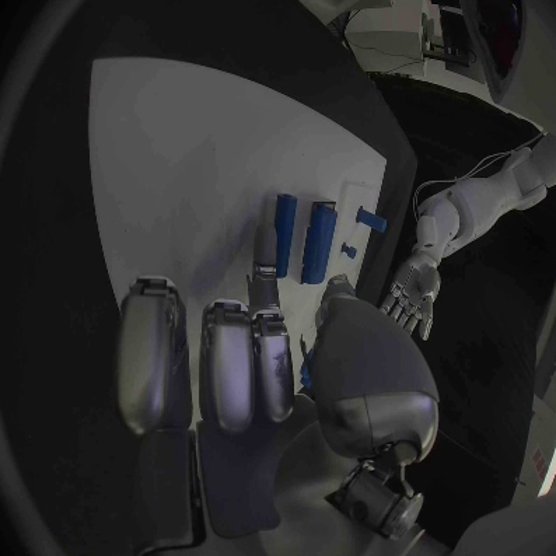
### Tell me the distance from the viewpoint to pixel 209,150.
0.104 metres

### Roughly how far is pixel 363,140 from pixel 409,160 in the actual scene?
0.350 metres

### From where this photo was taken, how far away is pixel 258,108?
0.115 metres

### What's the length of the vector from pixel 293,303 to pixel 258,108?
0.169 metres

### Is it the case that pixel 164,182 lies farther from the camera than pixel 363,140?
No

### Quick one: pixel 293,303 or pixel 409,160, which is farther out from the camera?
Pixel 409,160

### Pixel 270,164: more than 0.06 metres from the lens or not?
Yes

